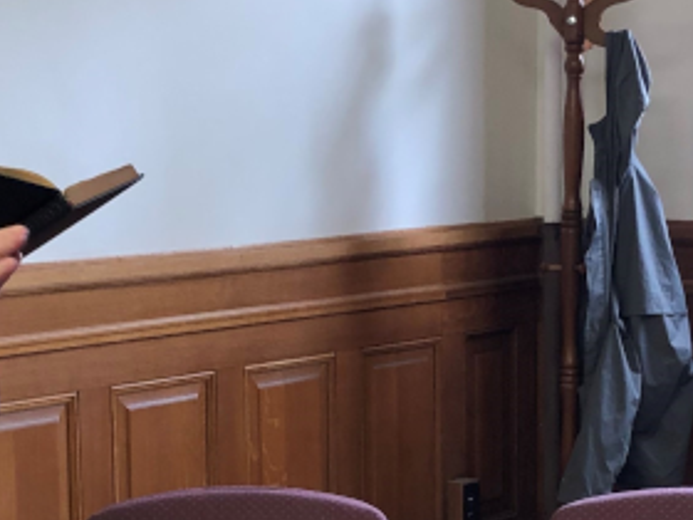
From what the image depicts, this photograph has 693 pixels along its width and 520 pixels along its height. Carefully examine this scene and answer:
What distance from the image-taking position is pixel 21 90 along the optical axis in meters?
3.52

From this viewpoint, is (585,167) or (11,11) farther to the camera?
(585,167)

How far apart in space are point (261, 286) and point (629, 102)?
1069mm

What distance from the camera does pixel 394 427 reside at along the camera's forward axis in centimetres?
453

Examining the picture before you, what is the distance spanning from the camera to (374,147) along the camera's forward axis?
14.6 feet

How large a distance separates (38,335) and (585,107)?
2.00 meters

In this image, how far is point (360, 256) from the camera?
4.39m

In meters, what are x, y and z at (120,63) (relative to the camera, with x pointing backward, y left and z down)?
(-3.74, 0.50, -0.43)

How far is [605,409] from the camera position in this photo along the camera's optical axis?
4.38 metres

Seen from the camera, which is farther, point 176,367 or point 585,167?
point 585,167

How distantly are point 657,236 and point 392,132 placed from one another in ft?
2.42

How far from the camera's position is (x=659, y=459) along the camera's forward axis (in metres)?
4.53

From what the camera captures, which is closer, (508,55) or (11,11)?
(11,11)

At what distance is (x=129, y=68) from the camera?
3.76 metres

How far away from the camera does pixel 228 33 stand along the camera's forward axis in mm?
4002

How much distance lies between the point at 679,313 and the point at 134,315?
1.53 metres

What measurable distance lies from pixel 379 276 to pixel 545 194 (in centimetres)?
76

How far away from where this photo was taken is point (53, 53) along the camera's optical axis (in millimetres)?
3588

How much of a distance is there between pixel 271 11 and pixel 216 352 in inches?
32.8

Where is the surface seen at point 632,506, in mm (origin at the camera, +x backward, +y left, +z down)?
(-2379, -395, 342)

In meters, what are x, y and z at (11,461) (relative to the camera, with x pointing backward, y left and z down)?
(-3.51, 0.70, 0.42)
